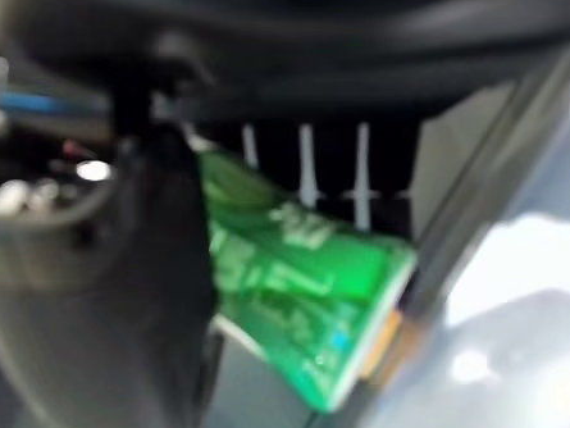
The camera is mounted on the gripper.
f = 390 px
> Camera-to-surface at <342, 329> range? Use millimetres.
Approximately 99 mm.
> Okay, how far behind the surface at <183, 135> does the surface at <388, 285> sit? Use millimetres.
Approximately 26 mm.
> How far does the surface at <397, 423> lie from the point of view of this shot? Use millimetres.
Approximately 94 mm.
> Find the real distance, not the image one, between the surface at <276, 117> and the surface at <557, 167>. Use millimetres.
Approximately 66 mm.
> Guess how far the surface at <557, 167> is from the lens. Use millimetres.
Approximately 84 mm.
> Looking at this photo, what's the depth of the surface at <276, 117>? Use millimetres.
Approximately 84 mm.
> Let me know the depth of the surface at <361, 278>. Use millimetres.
Approximately 100 mm.
